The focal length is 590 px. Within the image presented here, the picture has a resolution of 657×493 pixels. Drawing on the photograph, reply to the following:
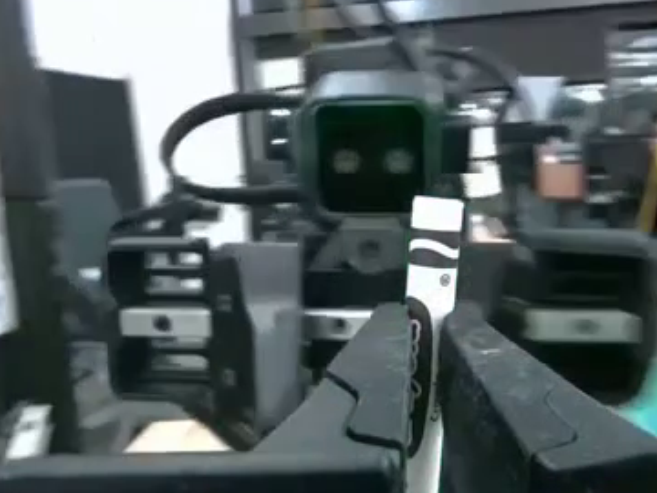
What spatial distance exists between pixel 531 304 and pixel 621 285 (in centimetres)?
3.0

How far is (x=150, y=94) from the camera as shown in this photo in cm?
393.8

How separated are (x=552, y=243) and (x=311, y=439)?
14.3 cm

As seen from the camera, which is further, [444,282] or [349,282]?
[349,282]

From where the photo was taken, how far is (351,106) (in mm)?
192

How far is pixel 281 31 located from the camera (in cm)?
462.7

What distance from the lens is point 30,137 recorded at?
54.3cm

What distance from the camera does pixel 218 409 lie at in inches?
7.65

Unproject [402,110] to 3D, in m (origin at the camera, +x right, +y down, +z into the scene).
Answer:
(0.024, -0.044, 0.192)

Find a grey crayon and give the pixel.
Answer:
(426, 389)

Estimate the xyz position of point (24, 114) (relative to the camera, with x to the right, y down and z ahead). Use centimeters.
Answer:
(-26.5, -11.6, 54.1)

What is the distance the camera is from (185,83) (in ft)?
13.637

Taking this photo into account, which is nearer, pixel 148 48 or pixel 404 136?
pixel 404 136

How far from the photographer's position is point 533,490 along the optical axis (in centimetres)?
6.0

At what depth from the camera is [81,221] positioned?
250.8cm

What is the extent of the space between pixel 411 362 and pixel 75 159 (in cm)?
354.0

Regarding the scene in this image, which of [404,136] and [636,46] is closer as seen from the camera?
[404,136]

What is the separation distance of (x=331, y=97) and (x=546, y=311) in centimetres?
9.6
